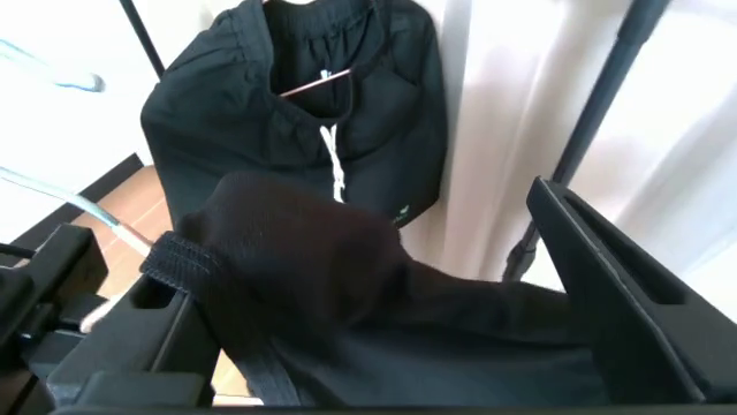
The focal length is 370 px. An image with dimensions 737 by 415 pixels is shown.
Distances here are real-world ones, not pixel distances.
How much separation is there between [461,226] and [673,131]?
416 millimetres

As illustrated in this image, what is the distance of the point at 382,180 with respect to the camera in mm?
691

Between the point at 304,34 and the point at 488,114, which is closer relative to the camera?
the point at 304,34

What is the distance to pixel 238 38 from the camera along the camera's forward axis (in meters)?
0.43

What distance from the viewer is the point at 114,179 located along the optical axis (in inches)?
69.20

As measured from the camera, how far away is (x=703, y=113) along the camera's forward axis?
0.50 meters

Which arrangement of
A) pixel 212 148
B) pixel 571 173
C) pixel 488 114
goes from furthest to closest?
pixel 488 114 → pixel 212 148 → pixel 571 173

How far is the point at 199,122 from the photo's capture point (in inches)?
18.71

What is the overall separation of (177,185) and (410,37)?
393mm

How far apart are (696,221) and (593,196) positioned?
0.14 m

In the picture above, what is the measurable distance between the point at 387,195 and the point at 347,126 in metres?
0.18

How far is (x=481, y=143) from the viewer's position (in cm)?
66.2

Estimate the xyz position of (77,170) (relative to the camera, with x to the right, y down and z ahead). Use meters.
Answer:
(-1.234, -0.169, 1.562)

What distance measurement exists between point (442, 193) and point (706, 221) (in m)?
0.42

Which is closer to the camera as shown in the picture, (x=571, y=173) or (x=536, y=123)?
(x=571, y=173)

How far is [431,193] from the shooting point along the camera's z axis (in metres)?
0.78

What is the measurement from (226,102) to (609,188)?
624 millimetres

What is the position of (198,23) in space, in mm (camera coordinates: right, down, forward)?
(-402, -441, 874)

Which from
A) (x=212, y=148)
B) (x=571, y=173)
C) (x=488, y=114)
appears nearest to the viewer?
(x=571, y=173)

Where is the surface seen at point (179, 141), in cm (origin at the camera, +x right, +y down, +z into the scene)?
(-24.5, -8.9, 48.0)

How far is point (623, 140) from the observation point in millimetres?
542

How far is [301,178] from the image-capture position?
588 millimetres
